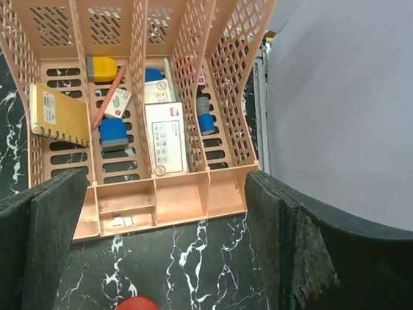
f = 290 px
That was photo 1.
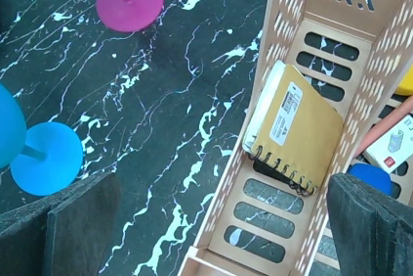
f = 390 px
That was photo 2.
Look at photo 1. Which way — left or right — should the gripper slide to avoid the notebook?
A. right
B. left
A
